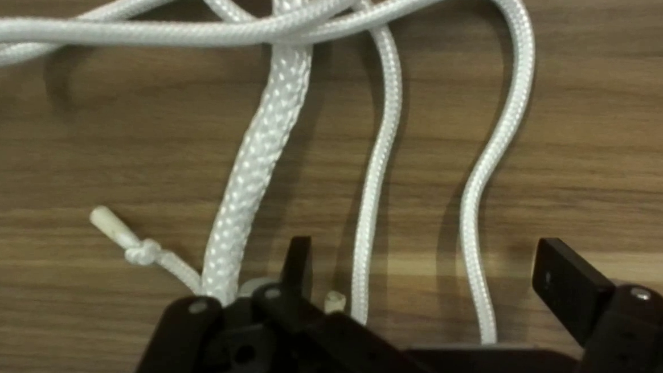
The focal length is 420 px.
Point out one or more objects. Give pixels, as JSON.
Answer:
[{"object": "thick rope", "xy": [253, 175]}]

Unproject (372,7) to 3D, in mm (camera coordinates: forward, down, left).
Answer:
(136, -58, -13)

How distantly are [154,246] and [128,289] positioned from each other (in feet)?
0.094

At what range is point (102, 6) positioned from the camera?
0.474ft

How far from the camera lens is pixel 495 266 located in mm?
166

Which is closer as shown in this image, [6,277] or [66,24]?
[66,24]

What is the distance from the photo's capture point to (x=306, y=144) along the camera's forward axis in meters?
0.158

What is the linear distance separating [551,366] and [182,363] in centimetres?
7.8

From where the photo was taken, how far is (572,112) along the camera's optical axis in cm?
15.0

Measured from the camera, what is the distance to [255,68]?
0.497 ft

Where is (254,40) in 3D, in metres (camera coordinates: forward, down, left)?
(0.128, -0.044, 0.023)

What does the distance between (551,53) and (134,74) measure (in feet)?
0.488

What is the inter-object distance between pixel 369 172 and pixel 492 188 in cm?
4.8

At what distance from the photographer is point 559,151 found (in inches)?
6.05

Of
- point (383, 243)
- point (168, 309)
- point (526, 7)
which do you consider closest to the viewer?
point (168, 309)

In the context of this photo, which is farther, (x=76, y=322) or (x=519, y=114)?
(x=76, y=322)

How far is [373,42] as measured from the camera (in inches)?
5.80

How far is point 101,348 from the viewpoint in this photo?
0.602 ft
